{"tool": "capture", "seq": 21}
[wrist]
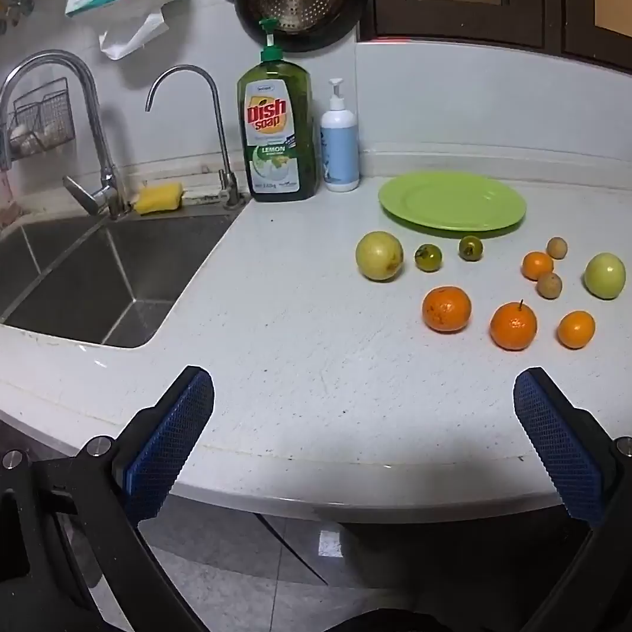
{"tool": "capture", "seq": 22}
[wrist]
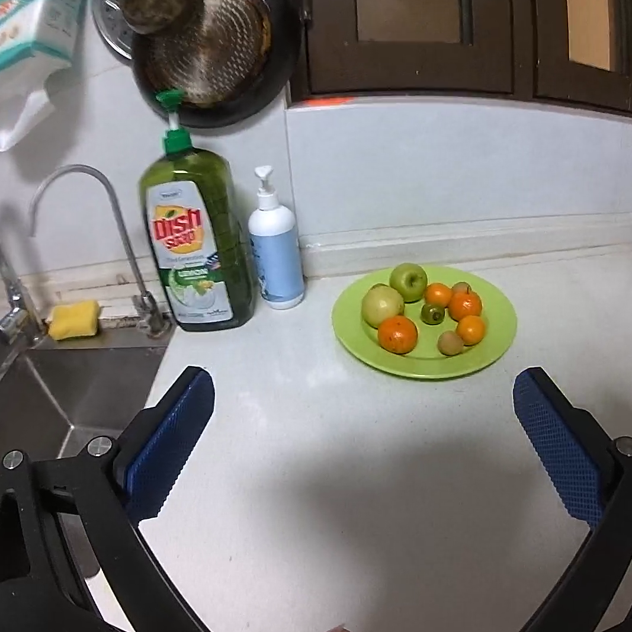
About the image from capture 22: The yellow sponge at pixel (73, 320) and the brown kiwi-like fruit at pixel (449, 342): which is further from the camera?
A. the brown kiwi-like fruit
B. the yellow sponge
B. the yellow sponge
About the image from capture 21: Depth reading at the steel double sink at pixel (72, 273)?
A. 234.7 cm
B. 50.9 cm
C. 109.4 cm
B. 50.9 cm
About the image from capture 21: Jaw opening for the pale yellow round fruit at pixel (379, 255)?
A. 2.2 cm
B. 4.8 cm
B. 4.8 cm
